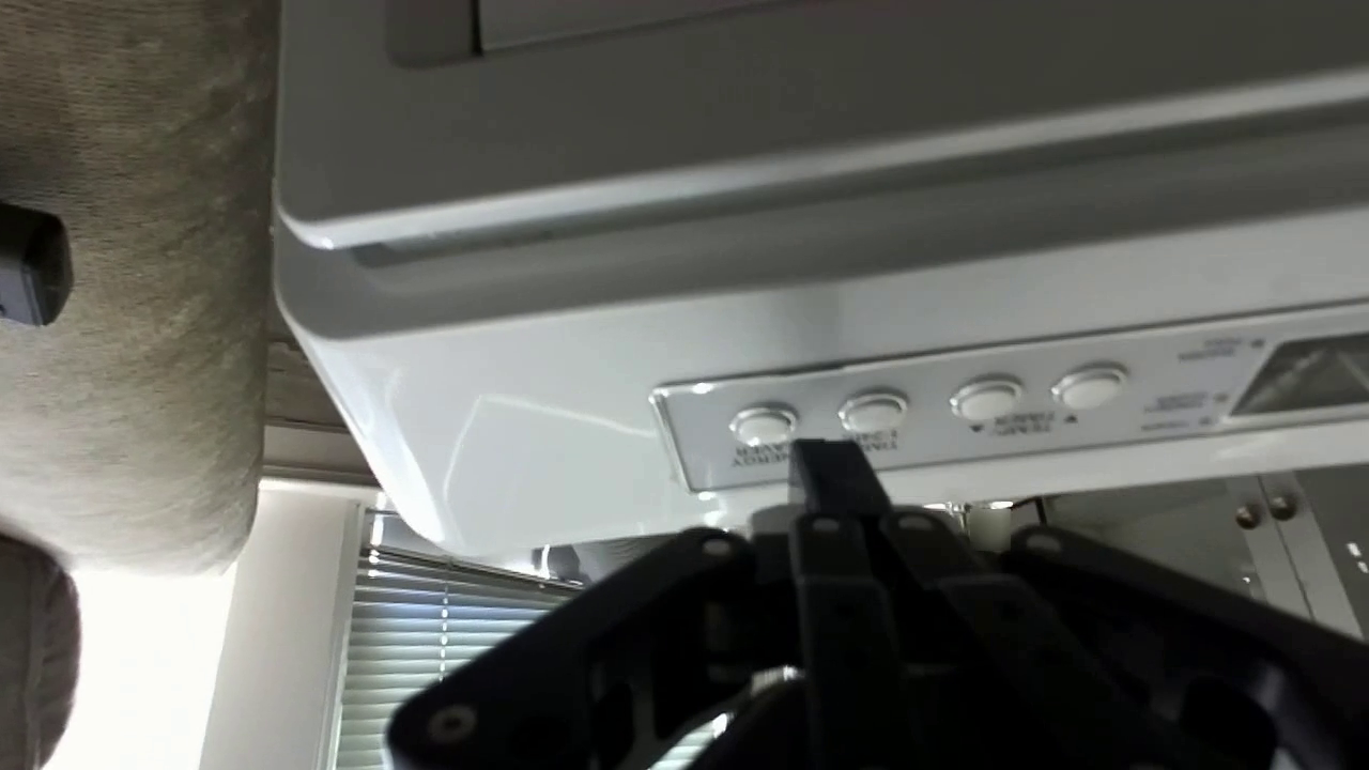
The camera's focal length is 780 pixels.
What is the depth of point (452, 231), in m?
0.16
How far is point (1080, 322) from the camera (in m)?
0.16
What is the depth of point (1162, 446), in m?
0.20
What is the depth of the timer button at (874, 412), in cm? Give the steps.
Actual size ≈ 1.5 cm
Endpoints: (840, 418), (907, 407)
Size in pixels = √((907 - 840)² + (418 - 407)²) = 68 px
Distance = focal length · actual size / size in pixels = 780 · 1.5 / 68 = 17.2 cm
